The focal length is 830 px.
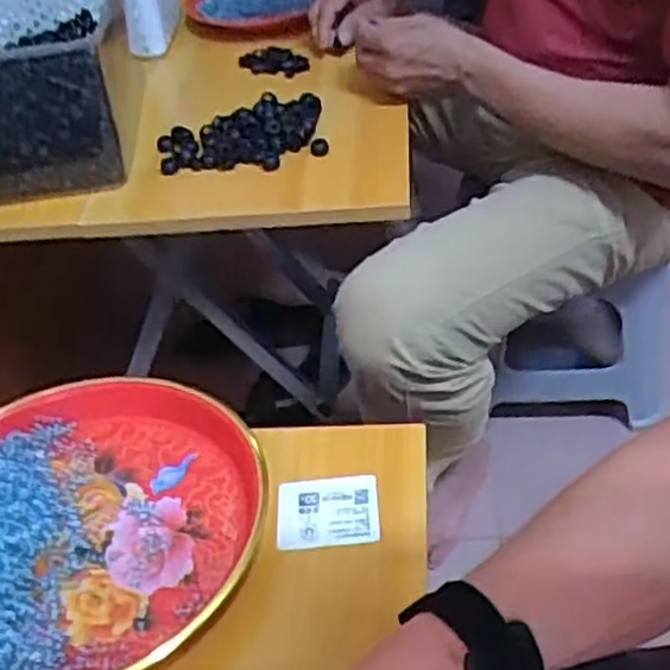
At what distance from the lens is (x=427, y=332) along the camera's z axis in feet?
2.177

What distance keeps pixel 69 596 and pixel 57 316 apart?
64.6cm

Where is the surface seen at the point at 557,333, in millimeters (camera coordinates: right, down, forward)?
(339, -2, 1241)

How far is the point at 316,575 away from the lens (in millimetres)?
455

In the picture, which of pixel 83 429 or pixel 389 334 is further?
pixel 389 334

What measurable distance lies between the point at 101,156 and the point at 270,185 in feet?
0.483

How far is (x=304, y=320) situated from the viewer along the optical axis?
1293 mm

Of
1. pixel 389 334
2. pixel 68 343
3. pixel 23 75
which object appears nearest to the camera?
pixel 389 334

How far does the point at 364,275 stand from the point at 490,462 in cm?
44.9

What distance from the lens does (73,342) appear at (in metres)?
1.083

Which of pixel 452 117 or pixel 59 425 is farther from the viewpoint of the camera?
pixel 452 117

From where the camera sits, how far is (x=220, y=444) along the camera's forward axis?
514 mm

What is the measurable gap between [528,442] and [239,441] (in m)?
0.642

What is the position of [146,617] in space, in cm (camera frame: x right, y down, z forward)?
(-10.0, 15.0, 43.7)

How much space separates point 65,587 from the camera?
0.452 meters

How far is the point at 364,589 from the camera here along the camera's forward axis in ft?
1.493

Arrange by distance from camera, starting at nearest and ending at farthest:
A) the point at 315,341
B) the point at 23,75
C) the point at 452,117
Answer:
the point at 23,75, the point at 452,117, the point at 315,341

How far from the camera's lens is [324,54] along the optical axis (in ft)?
2.936

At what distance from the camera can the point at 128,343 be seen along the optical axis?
109.2 centimetres

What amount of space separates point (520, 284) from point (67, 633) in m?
0.455

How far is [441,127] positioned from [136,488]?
0.538 meters

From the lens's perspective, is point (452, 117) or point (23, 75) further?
point (452, 117)

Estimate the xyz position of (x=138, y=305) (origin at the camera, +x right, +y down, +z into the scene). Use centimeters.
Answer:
(-24.0, -3.4, 103.4)
